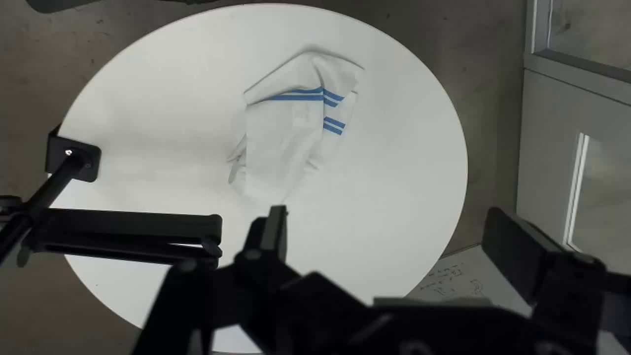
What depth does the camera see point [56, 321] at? Maybe 181.0 centimeters.
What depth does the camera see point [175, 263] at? Maybe 53.0 centimeters.
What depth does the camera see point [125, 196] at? Maybe 73.7 centimeters.
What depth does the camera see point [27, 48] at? Maybe 114.4 centimeters.
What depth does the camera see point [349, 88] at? Maybe 67.0 centimeters.
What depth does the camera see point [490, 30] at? Maybe 136.8 centimeters.
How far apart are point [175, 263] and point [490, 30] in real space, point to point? 138.6 centimeters
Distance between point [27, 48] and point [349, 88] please Roughly 110.8 centimeters in a straight line.
